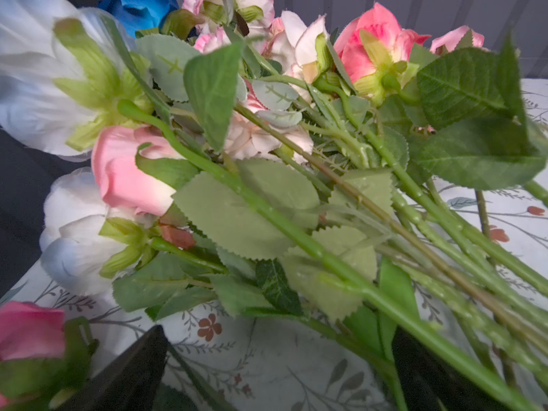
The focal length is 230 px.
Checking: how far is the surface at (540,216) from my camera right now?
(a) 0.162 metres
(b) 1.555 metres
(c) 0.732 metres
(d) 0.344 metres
(a)
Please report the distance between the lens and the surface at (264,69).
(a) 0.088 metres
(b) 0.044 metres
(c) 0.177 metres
(c)
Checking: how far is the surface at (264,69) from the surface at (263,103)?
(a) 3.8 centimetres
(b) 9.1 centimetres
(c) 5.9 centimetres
(a)
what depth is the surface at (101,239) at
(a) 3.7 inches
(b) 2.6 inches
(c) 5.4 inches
(c)
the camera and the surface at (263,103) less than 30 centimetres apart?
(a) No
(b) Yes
(b)
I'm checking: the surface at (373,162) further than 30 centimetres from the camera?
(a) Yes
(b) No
(b)
